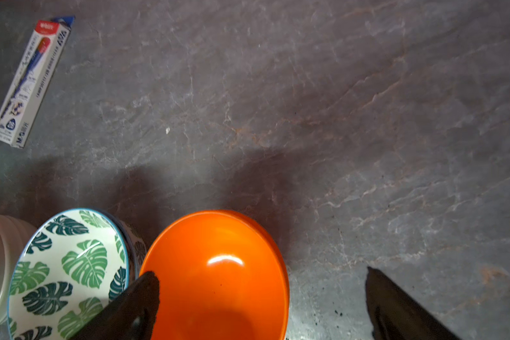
Q1. Give the horizontal offset in the image from the fingertips to the leaf bowl seen at 73,270. In inches, please. Return JSON. Use signs: + is right.
A1. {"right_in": -7.9}

Q2. Estimate the distance from the fingertips to the glossy orange bowl seen at 213,258. In inches, please. Return JSON.
A2. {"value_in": 4.2}

